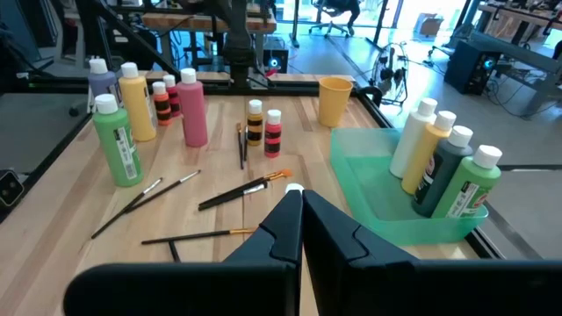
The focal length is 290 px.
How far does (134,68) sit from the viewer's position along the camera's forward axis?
0.547 metres

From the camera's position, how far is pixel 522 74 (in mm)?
2987

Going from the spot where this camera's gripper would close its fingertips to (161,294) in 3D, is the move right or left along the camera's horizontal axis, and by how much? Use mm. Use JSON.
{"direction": "left", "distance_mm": 24}

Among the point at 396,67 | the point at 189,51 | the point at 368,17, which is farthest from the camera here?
the point at 368,17

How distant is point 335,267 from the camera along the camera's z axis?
0.222ft

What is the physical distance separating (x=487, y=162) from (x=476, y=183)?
0.031 m

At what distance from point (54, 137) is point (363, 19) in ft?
15.201

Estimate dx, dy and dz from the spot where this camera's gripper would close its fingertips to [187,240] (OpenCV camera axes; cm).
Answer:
(-14.6, 10.8, 31.3)

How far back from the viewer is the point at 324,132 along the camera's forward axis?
702 mm

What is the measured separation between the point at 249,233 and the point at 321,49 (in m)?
3.970

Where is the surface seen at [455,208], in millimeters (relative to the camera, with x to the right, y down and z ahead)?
(261, 78, 414)

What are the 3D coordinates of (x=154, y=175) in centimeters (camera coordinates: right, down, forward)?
(-23.3, 3.9, 53.2)

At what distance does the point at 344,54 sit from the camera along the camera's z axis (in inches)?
152.51

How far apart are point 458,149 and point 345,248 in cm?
43.3

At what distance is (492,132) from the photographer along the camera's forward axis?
8.170ft

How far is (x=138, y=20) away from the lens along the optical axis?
5.465 ft

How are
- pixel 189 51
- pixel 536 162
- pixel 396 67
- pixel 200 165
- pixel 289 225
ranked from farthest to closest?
pixel 189 51, pixel 396 67, pixel 536 162, pixel 200 165, pixel 289 225

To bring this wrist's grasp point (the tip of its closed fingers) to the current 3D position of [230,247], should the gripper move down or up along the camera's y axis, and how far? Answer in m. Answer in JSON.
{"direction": "down", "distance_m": 0.117}

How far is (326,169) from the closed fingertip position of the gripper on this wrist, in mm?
482

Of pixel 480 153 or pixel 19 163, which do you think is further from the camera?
pixel 19 163

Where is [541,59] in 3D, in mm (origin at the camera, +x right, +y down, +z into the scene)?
(2344, -853, 2499)

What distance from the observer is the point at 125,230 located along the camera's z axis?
429mm

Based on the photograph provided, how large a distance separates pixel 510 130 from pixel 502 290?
3.246 metres

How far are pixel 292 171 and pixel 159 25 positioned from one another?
1458 mm

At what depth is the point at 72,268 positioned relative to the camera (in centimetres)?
37.4

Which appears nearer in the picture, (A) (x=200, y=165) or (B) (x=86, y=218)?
(B) (x=86, y=218)

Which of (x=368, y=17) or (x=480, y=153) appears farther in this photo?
(x=368, y=17)
